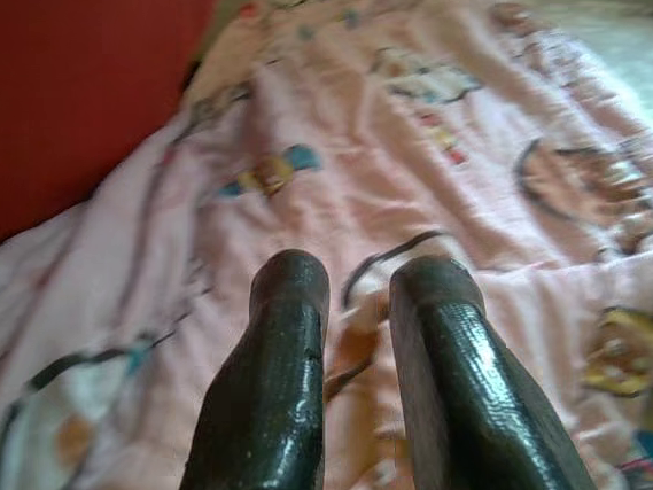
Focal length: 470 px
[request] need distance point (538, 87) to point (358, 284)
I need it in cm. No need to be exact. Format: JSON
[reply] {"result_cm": 55}
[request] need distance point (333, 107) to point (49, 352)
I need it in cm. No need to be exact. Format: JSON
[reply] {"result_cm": 52}
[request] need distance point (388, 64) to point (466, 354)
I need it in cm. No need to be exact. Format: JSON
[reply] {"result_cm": 83}
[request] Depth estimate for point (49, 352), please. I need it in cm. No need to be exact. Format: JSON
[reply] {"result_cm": 33}
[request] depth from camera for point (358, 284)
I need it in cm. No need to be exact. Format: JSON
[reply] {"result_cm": 48}
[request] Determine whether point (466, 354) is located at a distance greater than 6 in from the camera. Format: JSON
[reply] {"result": false}
